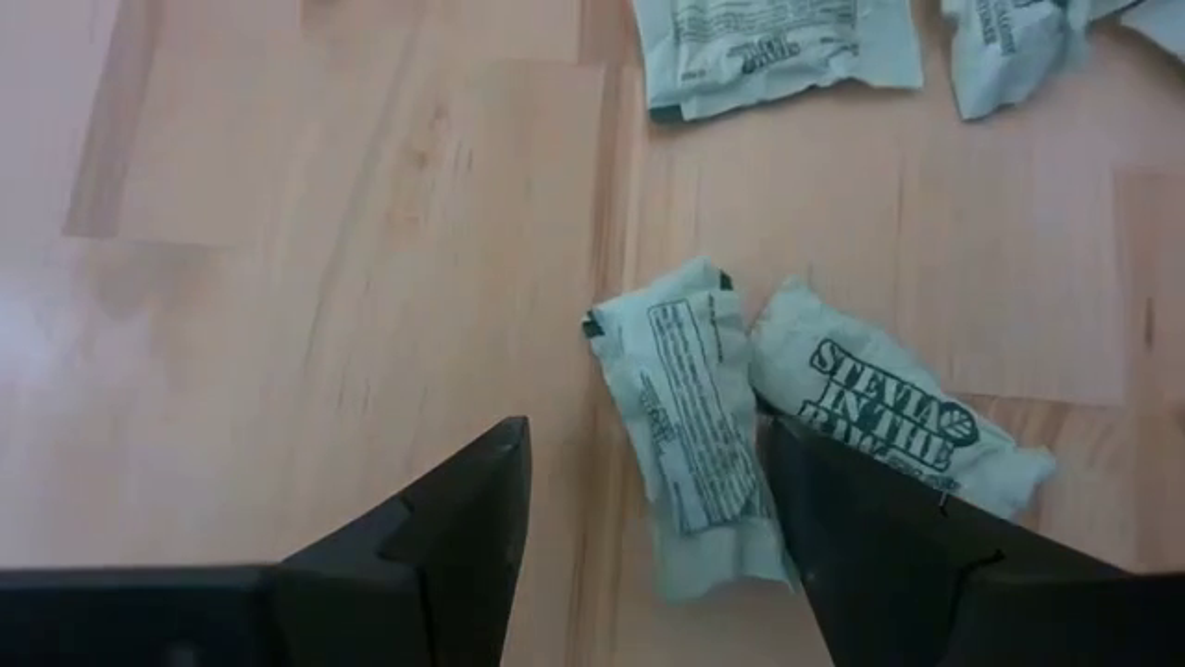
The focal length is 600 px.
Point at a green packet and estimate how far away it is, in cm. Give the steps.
Position in the image: (734, 52)
Endpoints: (645, 61), (921, 61)
Size in pixels = 921 - 645 = 276 px
Real size ≈ 5.6 cm
Depth = focal length × real size / size in pixels = 600 × 5.6 / 276 = 12.2 cm
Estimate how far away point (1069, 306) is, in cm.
11.3
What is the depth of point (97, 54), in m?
0.134
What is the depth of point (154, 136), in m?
0.130
